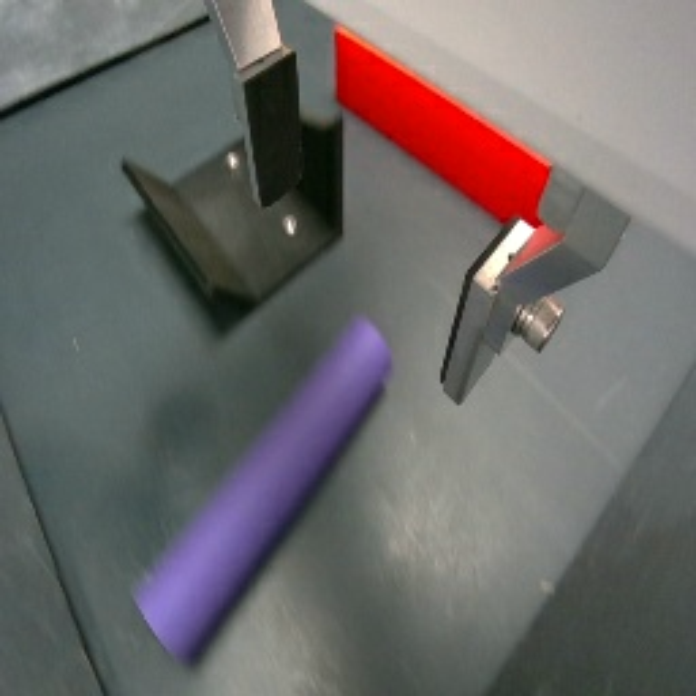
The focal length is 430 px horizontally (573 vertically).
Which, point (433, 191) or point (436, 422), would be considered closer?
point (436, 422)

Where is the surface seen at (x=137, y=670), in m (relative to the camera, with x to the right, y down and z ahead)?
(-0.093, 0.111, 0.193)

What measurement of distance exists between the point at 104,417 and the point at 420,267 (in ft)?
0.706

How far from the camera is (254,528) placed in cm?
19.5

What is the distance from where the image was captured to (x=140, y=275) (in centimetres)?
29.9

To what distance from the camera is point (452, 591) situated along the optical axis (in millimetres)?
206

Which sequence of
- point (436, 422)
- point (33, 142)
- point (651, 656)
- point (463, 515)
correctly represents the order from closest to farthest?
point (651, 656) → point (463, 515) → point (436, 422) → point (33, 142)

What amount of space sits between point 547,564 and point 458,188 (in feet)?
0.706

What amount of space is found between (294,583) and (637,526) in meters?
0.165

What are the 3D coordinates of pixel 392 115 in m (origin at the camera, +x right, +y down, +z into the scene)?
(0.044, -0.144, 0.349)

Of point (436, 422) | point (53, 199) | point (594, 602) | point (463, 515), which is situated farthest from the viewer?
point (53, 199)

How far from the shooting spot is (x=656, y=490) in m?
0.207

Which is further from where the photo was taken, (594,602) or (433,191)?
(433,191)

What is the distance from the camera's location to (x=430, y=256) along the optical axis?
0.999 feet

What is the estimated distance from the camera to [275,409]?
252mm

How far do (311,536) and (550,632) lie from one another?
4.51 inches

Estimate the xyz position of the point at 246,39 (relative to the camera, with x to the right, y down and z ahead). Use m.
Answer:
(-0.034, -0.083, 0.150)

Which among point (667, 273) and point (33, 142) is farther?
point (33, 142)

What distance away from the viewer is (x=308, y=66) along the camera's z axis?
42.0 cm

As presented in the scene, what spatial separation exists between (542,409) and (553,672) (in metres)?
0.111

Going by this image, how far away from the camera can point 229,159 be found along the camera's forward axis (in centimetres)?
33.6

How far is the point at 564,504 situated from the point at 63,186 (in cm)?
39.8

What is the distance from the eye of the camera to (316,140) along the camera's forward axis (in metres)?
0.275
